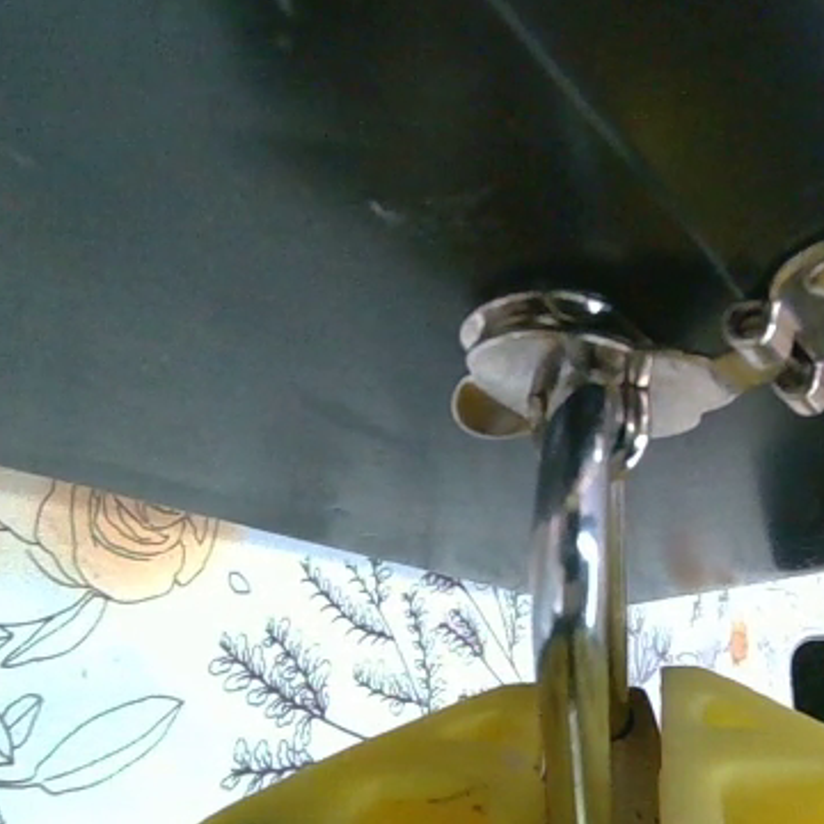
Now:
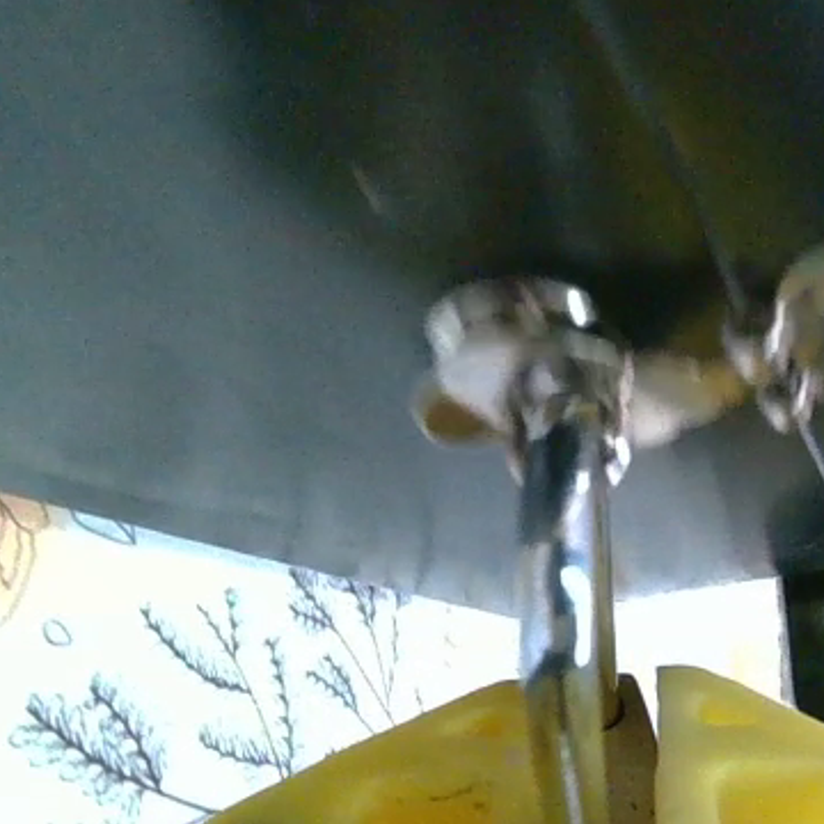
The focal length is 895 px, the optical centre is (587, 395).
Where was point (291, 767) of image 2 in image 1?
[430, 706]
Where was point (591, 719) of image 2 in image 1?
moved
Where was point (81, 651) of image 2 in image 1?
[257, 598]
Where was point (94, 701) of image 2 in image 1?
[270, 641]
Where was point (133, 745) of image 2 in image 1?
[302, 678]
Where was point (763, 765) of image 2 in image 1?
on the gripper
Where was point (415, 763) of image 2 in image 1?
on the gripper
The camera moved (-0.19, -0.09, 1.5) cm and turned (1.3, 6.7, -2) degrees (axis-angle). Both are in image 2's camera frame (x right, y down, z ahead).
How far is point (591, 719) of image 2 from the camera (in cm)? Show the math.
Same point in image 1: it moved, so can't triangulate
Depth ≈ 6.3 cm
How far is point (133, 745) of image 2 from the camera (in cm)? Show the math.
Same point in image 1: (302, 678)
Lens distortion: small
Corrected for the turn = (302, 678) rotated by (-1.3, -6.7, 2) degrees = (168, 702)
Parallax in y = 702 − 745 = -43 px
Pixels from centre = 702 − 395 = 307 px
Depth = (focal length × move down − pixels from centre × move ahead) / parallax = (895 × (-0.09) − 307 × 1.5) / (-43) = (-80.55 − 460.5) / (-43) = -541.05 / (-43) = 12.6 cm
